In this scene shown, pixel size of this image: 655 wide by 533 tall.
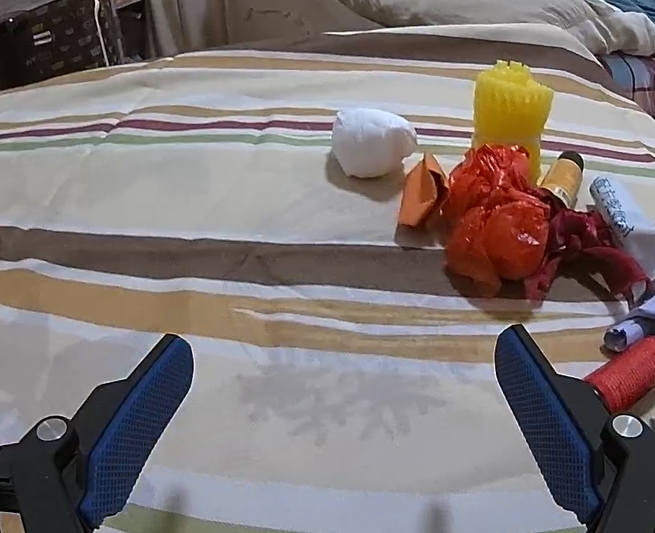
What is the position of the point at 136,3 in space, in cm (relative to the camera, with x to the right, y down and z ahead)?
(-78.7, -103.6, 143.1)

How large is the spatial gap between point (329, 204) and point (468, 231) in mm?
83

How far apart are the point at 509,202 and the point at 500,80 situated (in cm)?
9.6

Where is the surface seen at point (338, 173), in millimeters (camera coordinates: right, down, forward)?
(7, -57, 265)

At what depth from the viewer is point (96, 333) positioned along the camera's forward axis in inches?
7.25

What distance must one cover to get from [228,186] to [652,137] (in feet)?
1.19

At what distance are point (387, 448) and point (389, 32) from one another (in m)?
0.37

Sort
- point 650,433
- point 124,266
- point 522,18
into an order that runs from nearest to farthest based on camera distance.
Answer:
1. point 650,433
2. point 124,266
3. point 522,18

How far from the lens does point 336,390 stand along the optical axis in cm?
16.9

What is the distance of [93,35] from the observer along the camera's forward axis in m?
0.85

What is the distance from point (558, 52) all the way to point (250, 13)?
1.31 m

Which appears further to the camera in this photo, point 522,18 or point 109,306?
point 522,18

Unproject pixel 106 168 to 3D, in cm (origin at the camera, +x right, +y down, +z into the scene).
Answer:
(-15.4, -6.4, 27.4)

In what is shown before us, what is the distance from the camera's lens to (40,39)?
0.78 m

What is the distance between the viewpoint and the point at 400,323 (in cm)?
19.0

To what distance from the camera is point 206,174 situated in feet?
0.87

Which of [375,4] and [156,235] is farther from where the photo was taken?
[375,4]

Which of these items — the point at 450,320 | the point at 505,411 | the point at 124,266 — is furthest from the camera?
the point at 124,266

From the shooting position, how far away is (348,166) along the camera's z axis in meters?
0.26

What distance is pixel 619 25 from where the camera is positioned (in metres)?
0.46

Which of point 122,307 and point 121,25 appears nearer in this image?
point 122,307

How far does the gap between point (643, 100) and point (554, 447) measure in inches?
29.55

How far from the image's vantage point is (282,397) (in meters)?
0.17
